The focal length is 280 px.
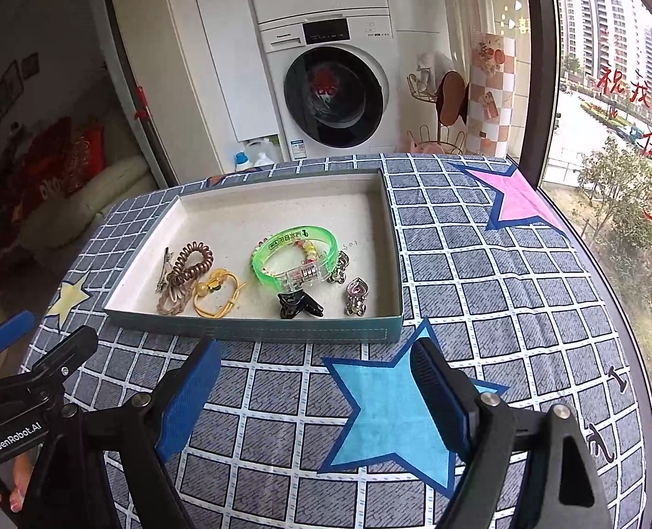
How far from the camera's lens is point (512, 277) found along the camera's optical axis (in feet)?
0.724

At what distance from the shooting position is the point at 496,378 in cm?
16.6

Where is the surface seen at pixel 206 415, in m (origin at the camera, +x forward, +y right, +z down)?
(0.177, -0.089, 0.114)

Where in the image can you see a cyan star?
(391, 413)

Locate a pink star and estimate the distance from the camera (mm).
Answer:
(519, 203), 301 mm

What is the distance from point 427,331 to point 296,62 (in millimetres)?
1260

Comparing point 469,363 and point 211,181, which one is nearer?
point 469,363

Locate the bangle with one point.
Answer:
(297,257)

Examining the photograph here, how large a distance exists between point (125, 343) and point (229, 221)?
0.649ft

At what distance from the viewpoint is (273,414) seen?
17.5cm

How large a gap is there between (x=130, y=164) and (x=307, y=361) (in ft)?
4.361

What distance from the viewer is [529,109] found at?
74.7 cm

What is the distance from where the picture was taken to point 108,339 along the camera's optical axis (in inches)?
9.34

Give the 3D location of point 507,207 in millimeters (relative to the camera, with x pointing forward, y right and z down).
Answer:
(297, 230, -73)

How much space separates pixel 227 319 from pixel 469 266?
0.709ft

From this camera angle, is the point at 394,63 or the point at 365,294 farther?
the point at 394,63

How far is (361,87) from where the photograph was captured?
0.977 metres

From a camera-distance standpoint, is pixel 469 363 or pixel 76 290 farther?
pixel 76 290

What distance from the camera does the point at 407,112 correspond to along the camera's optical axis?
3.939ft

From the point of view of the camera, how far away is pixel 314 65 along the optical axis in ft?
3.236
